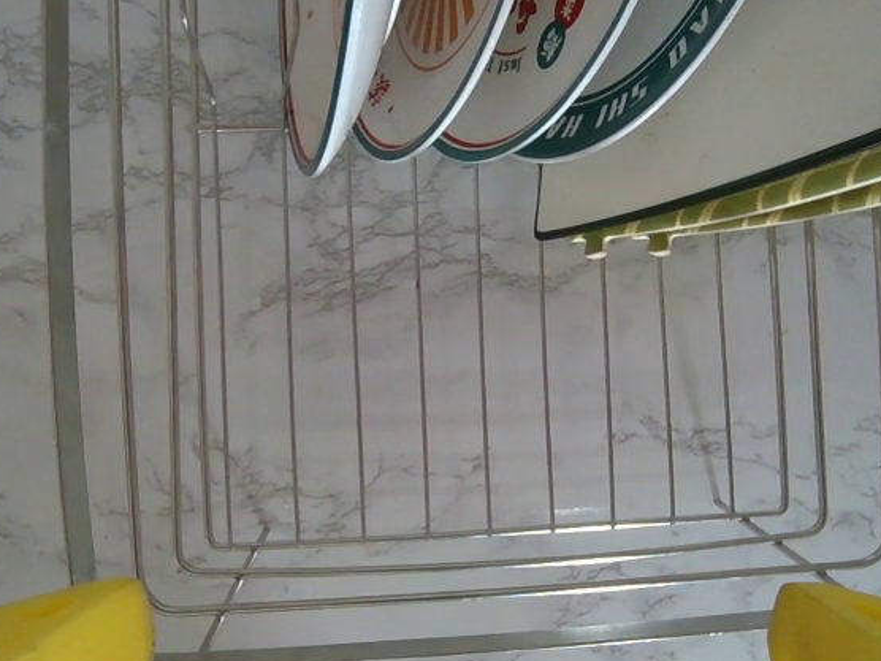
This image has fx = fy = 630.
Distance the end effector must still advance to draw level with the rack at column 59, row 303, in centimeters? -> 21.7 centimeters.
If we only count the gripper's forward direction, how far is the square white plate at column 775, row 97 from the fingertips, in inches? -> It's 6.0 inches.
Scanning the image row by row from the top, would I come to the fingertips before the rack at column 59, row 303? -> No.
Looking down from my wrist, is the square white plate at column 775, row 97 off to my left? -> no
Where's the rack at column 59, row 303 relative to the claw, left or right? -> For the rack at column 59, row 303, it's left.
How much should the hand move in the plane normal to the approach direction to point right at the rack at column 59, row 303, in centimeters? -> Shift 19.8 centimeters left and 2.4 centimeters down.
